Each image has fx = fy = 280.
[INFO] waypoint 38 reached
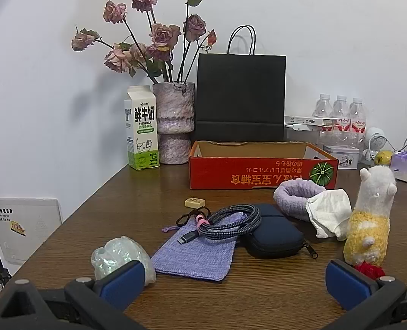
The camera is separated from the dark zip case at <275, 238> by 13 inches.
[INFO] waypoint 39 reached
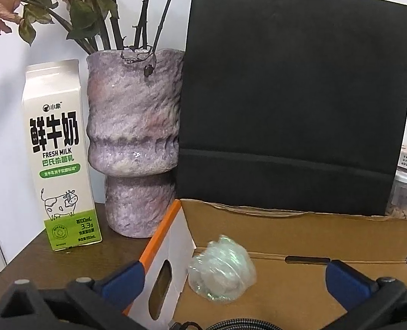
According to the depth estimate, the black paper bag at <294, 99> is 11 inches from the camera.
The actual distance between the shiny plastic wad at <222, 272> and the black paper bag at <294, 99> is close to 7 inches.
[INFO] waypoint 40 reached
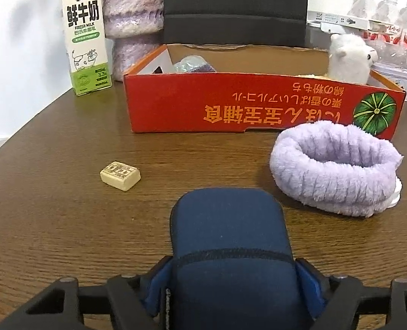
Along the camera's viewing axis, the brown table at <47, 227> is 8 inches out.
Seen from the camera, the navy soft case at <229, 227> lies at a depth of 6 inches.
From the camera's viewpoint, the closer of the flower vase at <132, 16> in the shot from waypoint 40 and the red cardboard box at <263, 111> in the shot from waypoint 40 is the red cardboard box.
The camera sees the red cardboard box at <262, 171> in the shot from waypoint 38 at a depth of 23 inches.
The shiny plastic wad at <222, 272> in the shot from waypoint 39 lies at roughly 10 inches from the camera.
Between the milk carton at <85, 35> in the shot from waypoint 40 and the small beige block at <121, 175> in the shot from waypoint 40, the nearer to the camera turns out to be the small beige block.
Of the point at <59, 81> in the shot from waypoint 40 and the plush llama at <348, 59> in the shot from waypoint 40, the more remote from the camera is the point at <59, 81> in the shot from waypoint 40.
